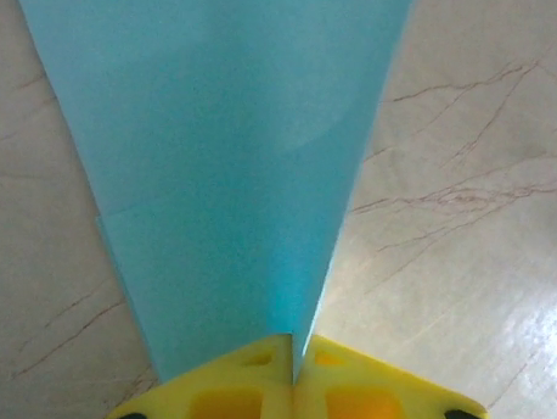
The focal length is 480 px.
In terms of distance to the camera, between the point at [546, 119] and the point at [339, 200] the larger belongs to the point at [546, 119].
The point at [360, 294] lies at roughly 112 millimetres from the camera.
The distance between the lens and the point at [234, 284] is 98 millimetres.
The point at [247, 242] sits 99 millimetres from the camera.
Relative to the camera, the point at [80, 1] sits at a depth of 84 millimetres.
